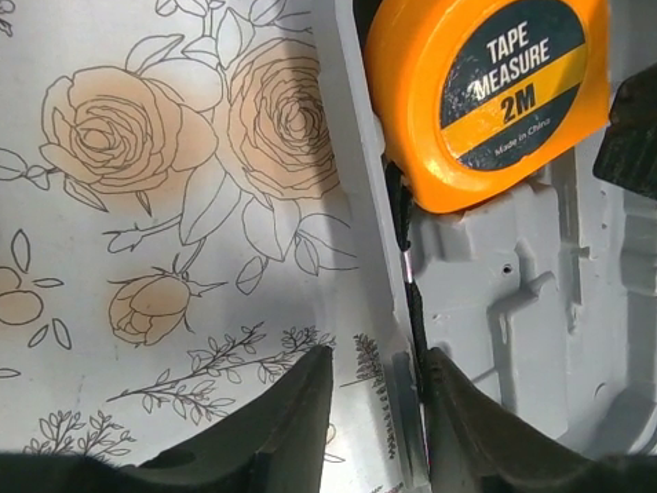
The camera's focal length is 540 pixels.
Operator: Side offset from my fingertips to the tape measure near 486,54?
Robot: Right 2.5cm
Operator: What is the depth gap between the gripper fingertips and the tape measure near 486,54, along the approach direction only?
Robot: 2.9cm
